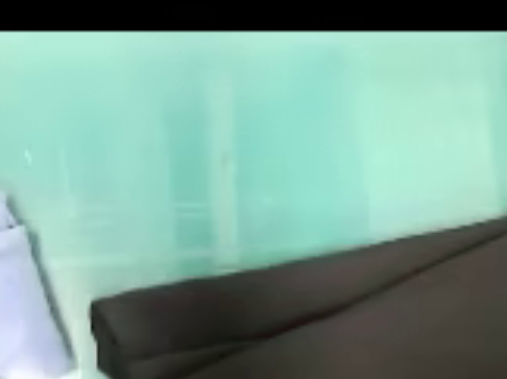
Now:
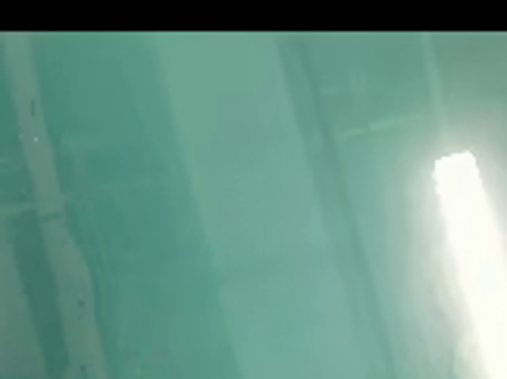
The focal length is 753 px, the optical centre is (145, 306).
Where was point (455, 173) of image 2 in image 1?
out of view
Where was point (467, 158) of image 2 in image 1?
out of view
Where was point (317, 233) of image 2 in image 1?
out of view
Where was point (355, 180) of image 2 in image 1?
out of view
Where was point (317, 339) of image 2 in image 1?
out of view
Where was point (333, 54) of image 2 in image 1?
out of view
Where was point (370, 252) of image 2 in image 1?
out of view
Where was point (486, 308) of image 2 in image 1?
out of view
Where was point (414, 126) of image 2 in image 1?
out of view
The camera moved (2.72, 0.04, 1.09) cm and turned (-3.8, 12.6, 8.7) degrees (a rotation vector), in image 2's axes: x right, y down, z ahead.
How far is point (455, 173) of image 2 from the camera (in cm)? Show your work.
Match in image 1: out of view, so can't triangulate
Depth ≈ 52.4 cm
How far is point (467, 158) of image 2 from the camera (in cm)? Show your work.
Match in image 1: out of view, so can't triangulate
Depth ≈ 52.7 cm
